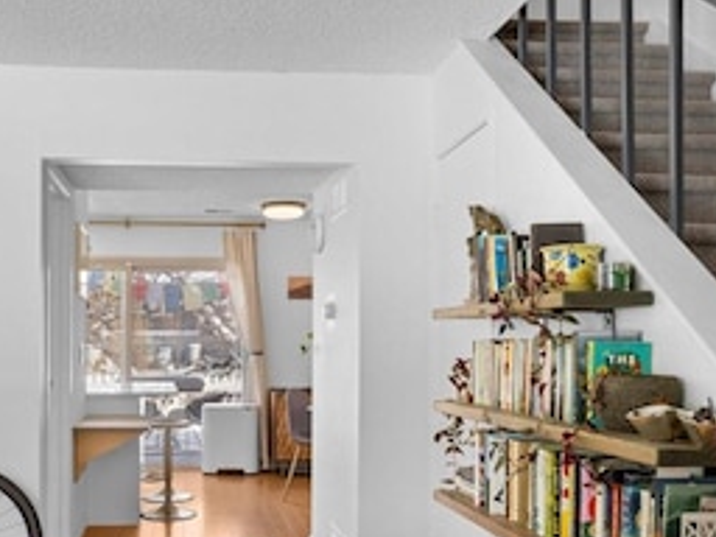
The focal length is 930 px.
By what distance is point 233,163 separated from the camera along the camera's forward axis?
4.27 meters

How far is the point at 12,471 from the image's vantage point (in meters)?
3.83

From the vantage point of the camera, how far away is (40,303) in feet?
12.9

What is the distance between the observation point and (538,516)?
2658 millimetres

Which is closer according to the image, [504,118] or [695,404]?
[695,404]

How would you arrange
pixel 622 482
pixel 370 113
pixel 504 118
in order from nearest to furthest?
pixel 622 482 → pixel 504 118 → pixel 370 113

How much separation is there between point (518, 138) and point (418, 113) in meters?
1.13

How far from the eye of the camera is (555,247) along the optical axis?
8.96 feet

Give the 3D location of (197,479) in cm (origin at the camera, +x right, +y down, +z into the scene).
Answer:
(-150, 197, 838)

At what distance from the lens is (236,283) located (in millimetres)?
9471

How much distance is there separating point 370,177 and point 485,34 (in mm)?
807

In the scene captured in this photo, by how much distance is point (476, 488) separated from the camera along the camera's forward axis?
319 cm

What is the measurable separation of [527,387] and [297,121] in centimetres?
196

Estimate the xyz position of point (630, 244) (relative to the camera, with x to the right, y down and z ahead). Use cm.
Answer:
(70, -5, 257)

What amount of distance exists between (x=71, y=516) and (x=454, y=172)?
288cm

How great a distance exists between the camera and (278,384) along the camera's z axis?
9.48 meters

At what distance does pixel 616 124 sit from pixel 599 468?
5.97 feet

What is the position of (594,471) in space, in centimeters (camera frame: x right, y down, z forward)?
(59, 52, 239)

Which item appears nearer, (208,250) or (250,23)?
(250,23)

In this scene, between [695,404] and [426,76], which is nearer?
[695,404]

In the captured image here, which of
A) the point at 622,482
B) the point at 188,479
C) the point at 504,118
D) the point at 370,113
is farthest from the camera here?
the point at 188,479

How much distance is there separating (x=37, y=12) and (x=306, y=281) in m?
6.09

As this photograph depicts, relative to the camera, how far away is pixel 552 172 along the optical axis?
3.07m
